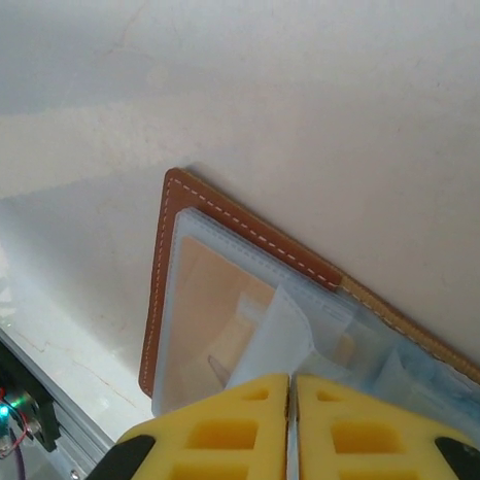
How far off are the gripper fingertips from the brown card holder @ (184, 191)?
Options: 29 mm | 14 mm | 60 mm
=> 60 mm
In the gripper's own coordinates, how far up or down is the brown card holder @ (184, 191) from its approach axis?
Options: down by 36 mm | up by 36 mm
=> up by 36 mm
